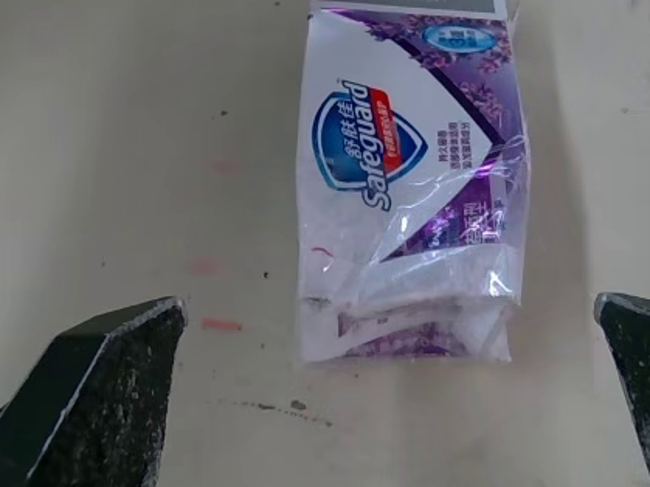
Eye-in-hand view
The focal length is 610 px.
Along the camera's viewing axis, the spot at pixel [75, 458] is 6.4cm out.
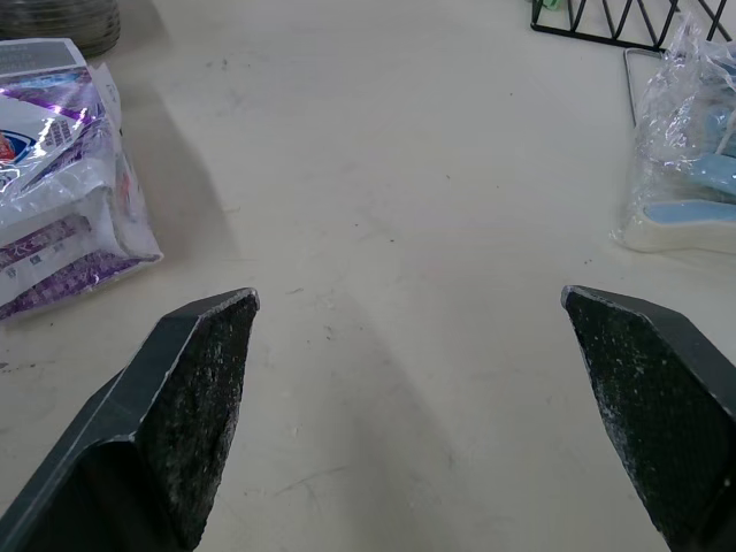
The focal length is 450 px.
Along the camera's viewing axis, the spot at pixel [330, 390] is 13.7cm out.
